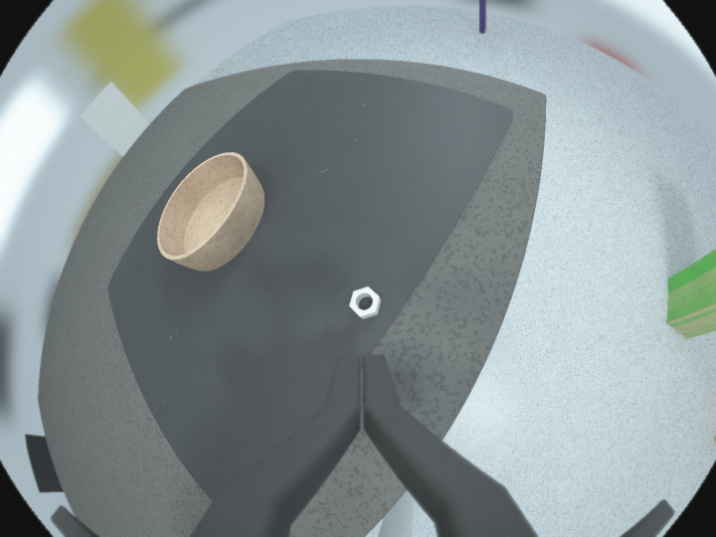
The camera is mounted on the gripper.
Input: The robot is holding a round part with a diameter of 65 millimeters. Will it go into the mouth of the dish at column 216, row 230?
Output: yes
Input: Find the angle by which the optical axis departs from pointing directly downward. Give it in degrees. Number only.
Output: 25
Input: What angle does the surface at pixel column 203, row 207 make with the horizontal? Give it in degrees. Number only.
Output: 1
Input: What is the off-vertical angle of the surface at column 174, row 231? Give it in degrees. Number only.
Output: 6
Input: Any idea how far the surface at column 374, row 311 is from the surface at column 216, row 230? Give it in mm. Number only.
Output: 126
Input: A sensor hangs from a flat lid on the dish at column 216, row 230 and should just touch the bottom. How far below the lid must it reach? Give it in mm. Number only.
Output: 32
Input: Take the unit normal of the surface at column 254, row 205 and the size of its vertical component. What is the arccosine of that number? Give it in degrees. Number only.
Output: 84
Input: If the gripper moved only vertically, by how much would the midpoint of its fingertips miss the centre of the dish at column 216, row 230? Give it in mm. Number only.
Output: 196
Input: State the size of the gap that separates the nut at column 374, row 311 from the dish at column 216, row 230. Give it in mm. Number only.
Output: 104
